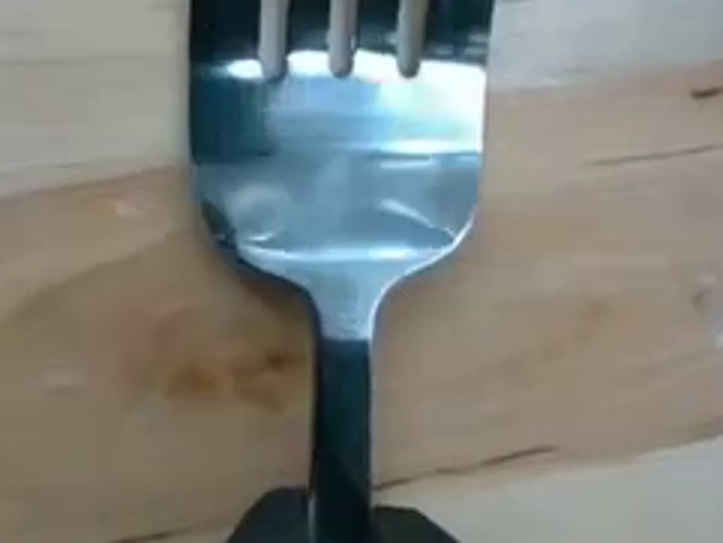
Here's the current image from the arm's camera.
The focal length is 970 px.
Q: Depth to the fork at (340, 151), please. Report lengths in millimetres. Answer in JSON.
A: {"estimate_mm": 86}
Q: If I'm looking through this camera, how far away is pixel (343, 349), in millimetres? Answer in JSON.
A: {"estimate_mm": 89}
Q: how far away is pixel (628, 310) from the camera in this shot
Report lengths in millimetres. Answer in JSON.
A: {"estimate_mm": 100}
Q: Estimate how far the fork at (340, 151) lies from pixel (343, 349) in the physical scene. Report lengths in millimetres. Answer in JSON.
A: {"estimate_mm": 18}
